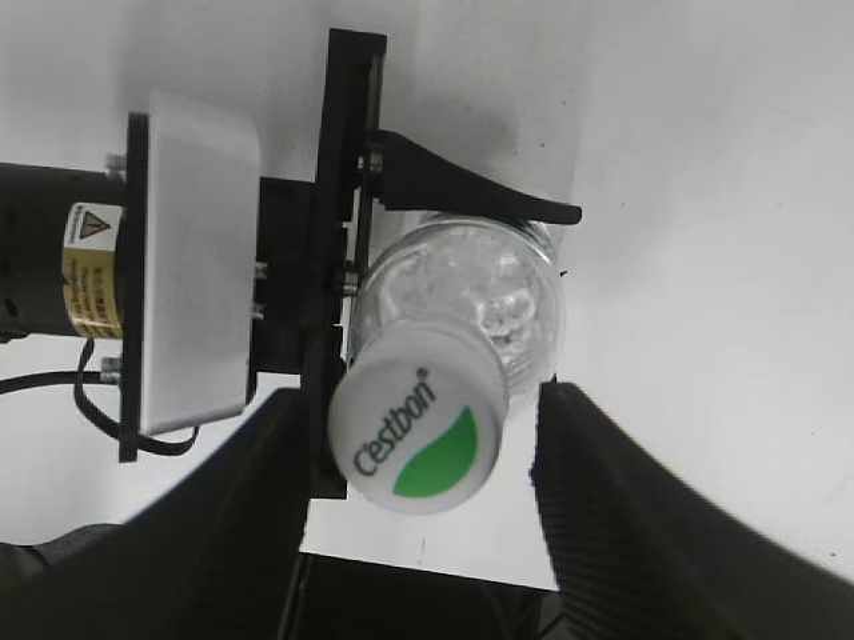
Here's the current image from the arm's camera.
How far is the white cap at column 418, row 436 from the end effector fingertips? 0.005 m
